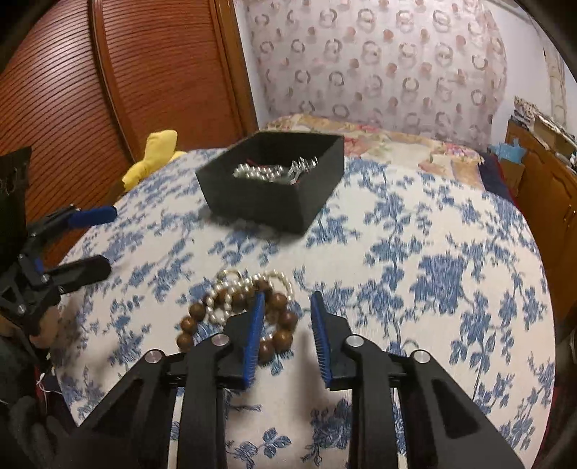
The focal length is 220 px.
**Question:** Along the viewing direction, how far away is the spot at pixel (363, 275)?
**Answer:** 16.9 centimetres

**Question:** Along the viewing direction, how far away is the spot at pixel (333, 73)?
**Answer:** 150.0 centimetres

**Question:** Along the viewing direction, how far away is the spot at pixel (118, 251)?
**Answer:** 24.0 centimetres

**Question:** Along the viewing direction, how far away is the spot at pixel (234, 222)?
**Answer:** 24.1 centimetres

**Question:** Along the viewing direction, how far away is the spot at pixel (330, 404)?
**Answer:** 10.7 centimetres

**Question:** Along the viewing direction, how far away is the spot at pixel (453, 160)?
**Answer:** 81.8 centimetres

